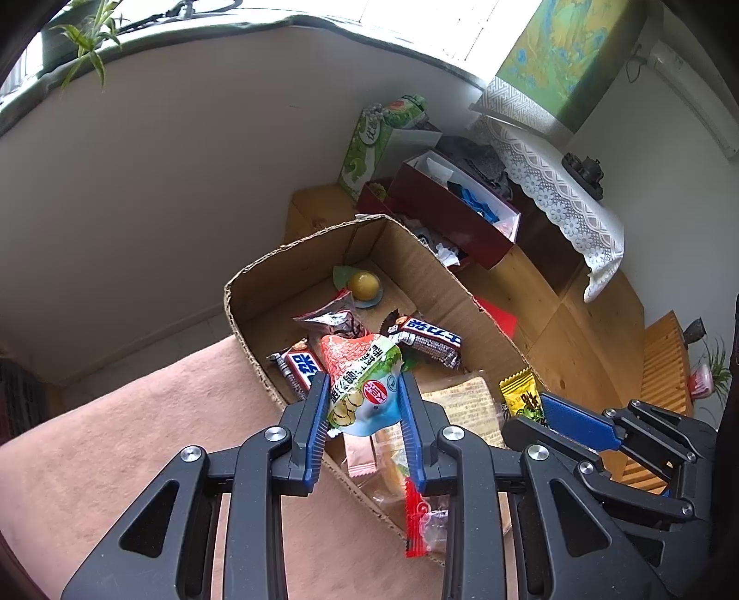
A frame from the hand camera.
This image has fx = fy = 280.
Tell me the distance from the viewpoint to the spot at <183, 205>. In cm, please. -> 49.9 centimeters
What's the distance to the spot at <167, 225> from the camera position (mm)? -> 505 millimeters
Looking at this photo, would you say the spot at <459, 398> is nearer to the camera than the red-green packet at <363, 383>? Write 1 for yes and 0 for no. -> 0
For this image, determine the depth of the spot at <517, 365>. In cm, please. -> 22.2 centimeters
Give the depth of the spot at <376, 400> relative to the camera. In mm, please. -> 104 millimeters
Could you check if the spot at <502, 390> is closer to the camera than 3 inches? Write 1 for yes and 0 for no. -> 0
